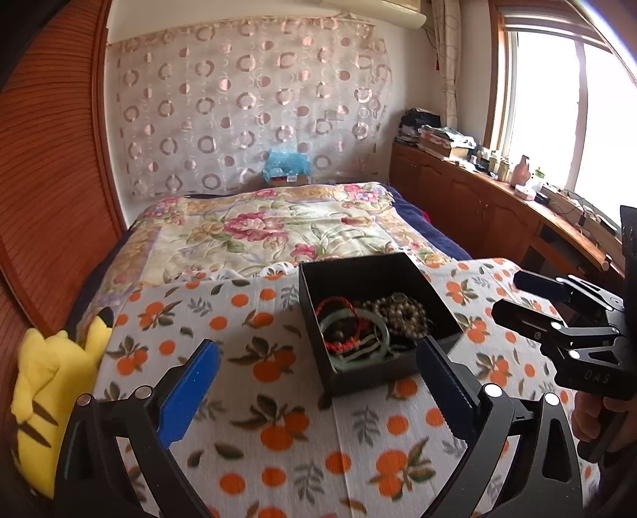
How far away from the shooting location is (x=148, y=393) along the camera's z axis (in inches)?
2.37

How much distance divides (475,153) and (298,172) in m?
1.434

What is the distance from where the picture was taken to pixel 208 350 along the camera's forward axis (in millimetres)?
99

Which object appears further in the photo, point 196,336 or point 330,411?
point 196,336

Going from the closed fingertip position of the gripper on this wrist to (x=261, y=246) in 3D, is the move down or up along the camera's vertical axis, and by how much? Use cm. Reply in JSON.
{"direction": "up", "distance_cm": 12.4}

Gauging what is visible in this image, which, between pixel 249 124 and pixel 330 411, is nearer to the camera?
pixel 330 411

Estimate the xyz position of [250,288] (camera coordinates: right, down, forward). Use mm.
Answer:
(-85, 22, 300)

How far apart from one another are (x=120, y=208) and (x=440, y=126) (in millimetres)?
2892

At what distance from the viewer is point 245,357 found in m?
0.226

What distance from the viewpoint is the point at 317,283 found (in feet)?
0.870

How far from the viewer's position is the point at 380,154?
2.002 meters

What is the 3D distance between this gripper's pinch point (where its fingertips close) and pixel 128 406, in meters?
0.100

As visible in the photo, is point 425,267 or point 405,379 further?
point 425,267

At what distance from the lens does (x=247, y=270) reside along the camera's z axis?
0.764 meters

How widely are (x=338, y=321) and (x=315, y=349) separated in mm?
43

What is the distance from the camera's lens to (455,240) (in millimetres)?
1519

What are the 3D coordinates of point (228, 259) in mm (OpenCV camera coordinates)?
(-311, -38, 816)

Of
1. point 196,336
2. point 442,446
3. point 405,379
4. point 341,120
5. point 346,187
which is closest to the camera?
point 442,446

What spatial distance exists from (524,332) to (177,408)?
0.204 meters

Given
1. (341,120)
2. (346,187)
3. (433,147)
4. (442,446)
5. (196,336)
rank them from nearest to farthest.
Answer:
(442,446) → (196,336) → (346,187) → (433,147) → (341,120)

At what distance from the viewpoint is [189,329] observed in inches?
9.66

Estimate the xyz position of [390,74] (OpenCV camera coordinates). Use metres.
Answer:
(0.631, -1.699, 1.548)

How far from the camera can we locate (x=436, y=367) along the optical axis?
8.6 centimetres

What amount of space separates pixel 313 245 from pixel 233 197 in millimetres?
645

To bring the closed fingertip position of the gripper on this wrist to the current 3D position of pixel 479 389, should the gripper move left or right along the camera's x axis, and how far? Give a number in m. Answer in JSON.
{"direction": "right", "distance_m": 0.056}

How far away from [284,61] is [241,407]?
6.827 ft

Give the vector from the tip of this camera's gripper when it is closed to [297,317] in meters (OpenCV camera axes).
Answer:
(-0.022, 0.017, 0.139)
